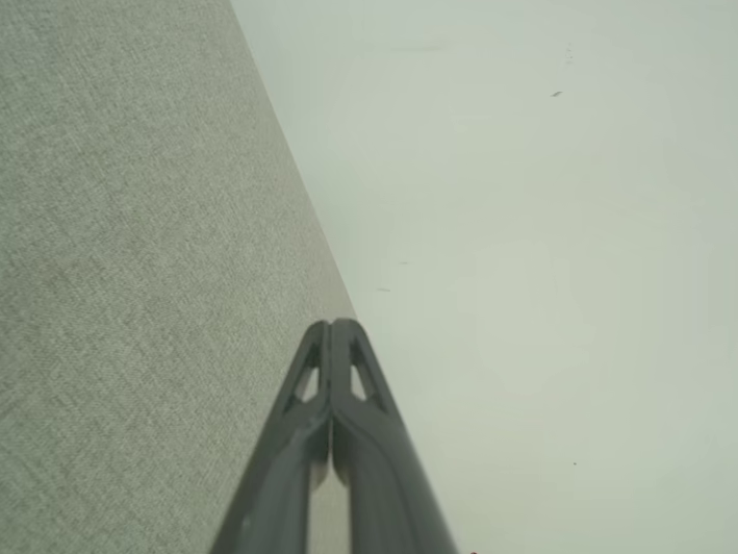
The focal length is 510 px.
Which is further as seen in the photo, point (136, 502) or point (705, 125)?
point (705, 125)

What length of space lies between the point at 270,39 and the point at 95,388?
48.5cm

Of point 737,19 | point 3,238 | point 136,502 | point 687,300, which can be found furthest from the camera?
point 687,300

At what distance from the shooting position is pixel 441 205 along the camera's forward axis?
0.562 m

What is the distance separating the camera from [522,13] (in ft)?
1.736

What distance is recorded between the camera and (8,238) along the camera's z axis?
6.14 inches

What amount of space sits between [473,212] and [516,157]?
69 mm

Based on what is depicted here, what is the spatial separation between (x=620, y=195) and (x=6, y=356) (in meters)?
0.553

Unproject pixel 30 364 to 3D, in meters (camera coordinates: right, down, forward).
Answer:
(-0.111, 0.028, 0.154)

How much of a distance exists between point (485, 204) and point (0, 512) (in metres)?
0.506

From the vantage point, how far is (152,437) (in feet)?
0.638

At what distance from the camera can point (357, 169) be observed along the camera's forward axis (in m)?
0.559

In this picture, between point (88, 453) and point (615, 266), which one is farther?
point (615, 266)

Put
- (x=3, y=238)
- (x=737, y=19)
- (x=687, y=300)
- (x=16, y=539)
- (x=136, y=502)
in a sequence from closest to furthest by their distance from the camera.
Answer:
1. (x=16, y=539)
2. (x=3, y=238)
3. (x=136, y=502)
4. (x=737, y=19)
5. (x=687, y=300)

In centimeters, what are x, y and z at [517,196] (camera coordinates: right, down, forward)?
(15.5, -8.3, 55.4)

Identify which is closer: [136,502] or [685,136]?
[136,502]

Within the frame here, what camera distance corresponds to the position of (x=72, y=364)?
0.552ft

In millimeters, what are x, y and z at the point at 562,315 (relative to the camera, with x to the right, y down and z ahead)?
(218, 44, 588)

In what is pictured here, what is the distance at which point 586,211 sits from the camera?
0.552 meters

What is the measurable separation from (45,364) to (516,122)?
492 mm

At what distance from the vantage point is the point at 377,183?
0.560 m

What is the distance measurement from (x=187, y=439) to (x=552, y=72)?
490 millimetres

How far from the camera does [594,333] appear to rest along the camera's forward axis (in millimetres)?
593
